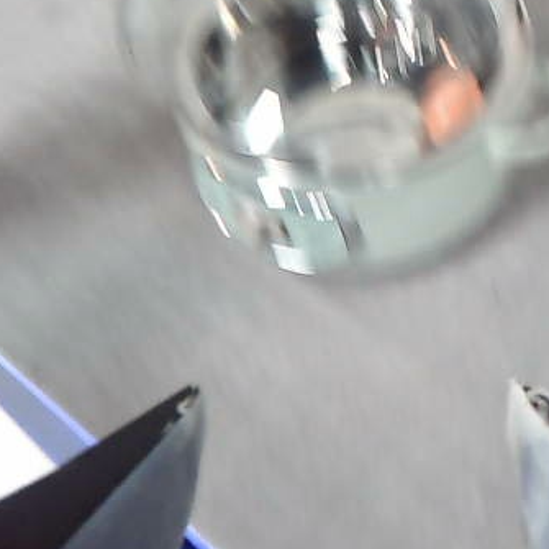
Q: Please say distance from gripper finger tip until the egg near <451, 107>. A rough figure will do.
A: 0.42 metres from the fingertips.
